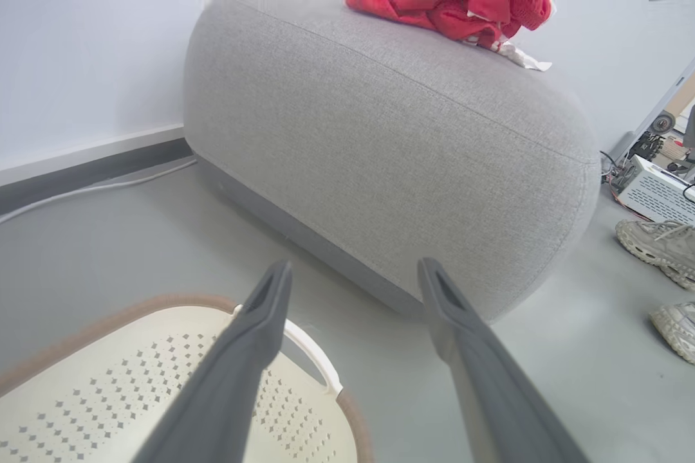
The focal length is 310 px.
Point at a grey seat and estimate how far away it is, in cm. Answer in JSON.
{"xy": [399, 148], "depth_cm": 32.1}
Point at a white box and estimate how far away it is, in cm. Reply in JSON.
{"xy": [663, 192], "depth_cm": 111.1}
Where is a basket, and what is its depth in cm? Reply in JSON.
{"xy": [76, 399], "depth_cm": 23.9}
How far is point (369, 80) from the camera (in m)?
0.32
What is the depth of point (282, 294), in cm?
9.2
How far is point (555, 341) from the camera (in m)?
0.57
